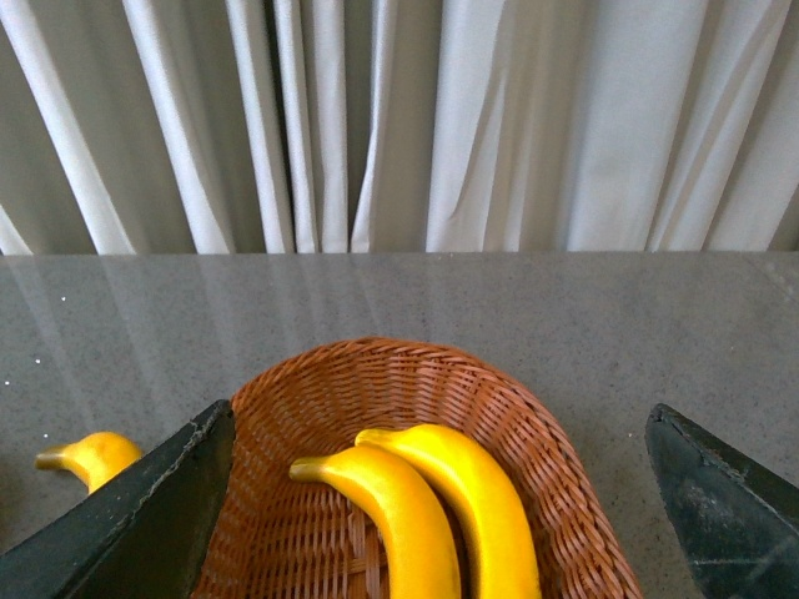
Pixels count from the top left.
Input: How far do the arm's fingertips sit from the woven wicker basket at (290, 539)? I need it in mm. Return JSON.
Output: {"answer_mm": 261}
